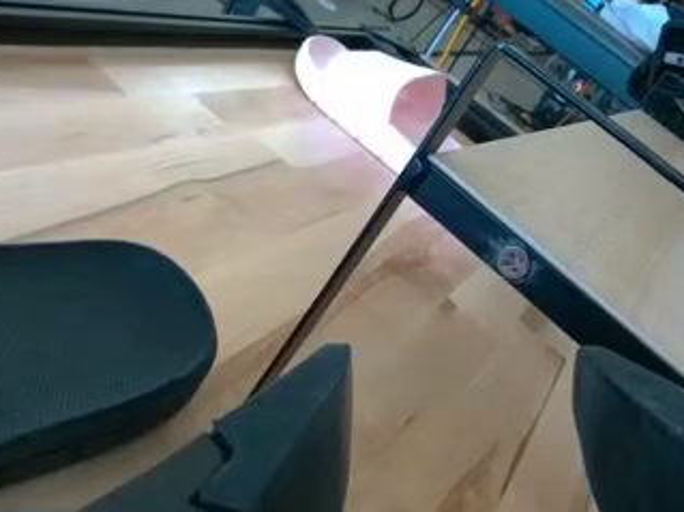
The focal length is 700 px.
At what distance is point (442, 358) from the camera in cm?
33.8

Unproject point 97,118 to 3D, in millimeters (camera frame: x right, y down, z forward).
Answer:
(-123, -70, 365)

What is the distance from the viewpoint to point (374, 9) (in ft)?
12.055

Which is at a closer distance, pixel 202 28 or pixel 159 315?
pixel 159 315

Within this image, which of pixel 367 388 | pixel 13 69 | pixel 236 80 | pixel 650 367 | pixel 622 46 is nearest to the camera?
pixel 650 367

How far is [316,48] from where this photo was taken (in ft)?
1.855

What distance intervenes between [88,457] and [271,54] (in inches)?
15.12

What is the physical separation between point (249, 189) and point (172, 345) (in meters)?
0.153

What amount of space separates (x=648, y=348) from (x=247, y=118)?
310 millimetres

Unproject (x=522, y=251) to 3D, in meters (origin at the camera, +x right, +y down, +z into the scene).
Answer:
(0.050, -0.001, 0.189)

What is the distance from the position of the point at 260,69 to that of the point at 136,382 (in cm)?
32.9

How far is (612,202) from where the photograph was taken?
0.889 ft

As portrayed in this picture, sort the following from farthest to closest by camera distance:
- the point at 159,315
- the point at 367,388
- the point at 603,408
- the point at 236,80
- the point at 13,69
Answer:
the point at 236,80 → the point at 13,69 → the point at 367,388 → the point at 159,315 → the point at 603,408

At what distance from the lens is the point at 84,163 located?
332mm

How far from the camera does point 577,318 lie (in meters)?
0.185

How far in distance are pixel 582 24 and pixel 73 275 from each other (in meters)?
0.926

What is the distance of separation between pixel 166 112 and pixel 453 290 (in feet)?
0.620

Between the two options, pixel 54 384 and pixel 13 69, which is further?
pixel 13 69

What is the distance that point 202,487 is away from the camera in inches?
2.50

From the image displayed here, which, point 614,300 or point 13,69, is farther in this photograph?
point 13,69

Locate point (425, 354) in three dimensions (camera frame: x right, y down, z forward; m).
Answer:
(0.041, 0.048, 0.335)

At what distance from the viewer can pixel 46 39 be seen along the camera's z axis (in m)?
0.412

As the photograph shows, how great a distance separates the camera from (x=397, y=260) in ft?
1.275
